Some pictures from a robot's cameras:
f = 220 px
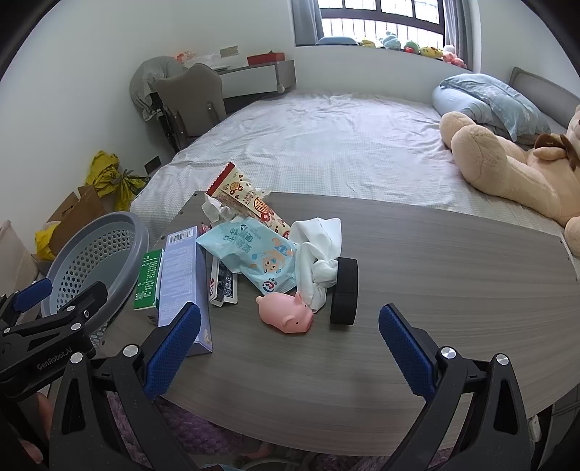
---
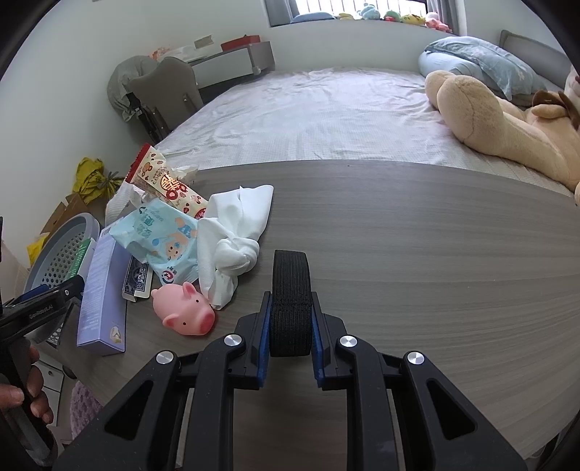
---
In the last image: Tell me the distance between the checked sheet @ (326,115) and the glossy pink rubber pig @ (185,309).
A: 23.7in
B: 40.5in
A
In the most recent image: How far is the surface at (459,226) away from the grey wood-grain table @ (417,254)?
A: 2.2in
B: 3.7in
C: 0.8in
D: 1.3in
A
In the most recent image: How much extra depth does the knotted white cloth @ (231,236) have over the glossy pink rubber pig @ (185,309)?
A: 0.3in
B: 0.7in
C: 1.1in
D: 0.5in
C
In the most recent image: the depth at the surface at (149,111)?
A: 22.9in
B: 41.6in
B
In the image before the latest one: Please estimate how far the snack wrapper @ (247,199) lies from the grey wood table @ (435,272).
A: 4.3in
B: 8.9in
B
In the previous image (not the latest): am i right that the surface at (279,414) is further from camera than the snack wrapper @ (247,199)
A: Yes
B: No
B
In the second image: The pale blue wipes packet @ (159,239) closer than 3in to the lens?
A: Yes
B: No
B
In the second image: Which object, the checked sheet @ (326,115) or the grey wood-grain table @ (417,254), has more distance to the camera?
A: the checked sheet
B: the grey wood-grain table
A
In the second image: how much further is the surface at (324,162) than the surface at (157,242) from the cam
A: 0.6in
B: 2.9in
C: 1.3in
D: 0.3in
B
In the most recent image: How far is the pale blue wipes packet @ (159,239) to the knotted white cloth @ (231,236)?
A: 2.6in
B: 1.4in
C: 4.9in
A
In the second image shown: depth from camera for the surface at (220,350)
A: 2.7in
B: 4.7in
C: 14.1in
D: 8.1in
A
